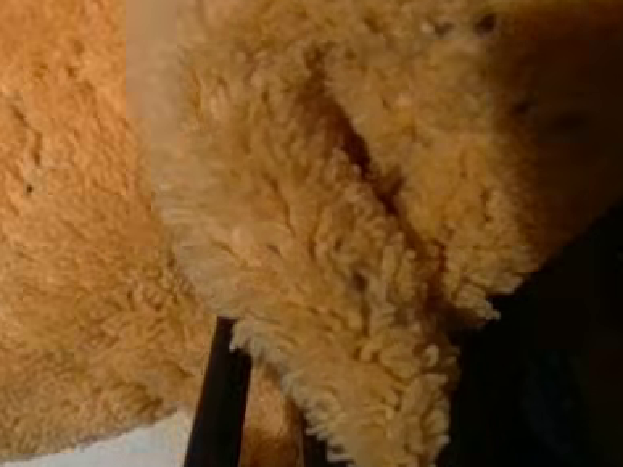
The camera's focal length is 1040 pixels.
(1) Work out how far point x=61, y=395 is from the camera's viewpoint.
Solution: 0.121 meters.
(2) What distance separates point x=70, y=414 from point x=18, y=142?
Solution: 0.034 meters.
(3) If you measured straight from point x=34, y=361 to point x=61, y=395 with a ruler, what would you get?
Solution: 0.006 meters.
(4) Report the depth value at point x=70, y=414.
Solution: 0.123 meters.
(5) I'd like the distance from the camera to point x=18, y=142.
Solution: 0.112 meters.
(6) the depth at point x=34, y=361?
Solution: 0.119 meters.
